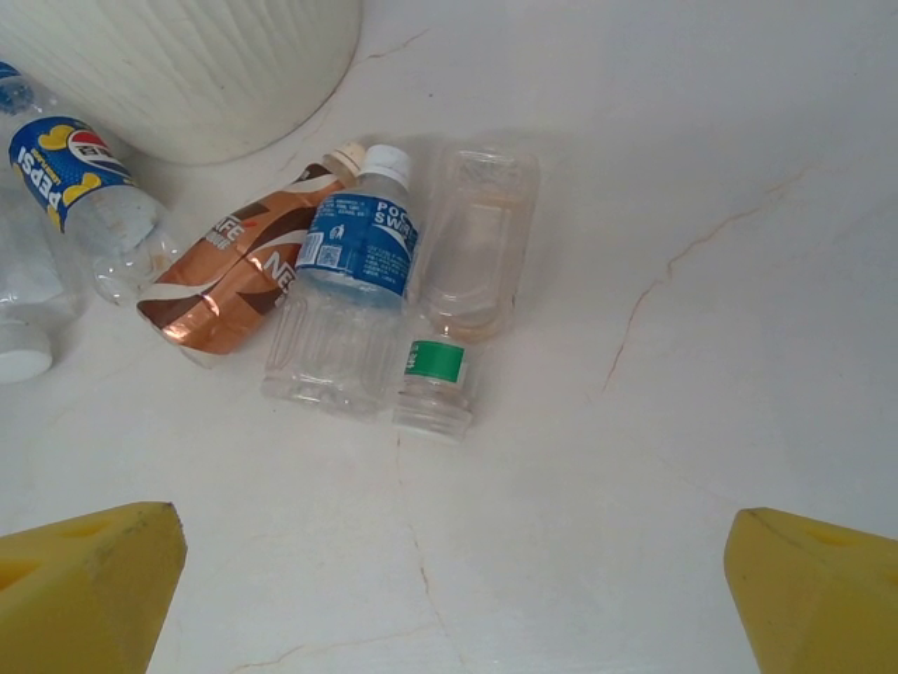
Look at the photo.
* **width across the blue-labelled bottle @ (331, 361):** 5.8 cm
* **object length the blue-labelled bottle @ (331, 361):** 15.7 cm
* **the blue-labelled bottle @ (331, 361)–the white cap @ (25, 357) distance:** 20.2 cm
* **the blue-labelled bottle @ (331, 361) depth:** 32.6 cm
* **depth at the white cap @ (25, 357):** 34.9 cm
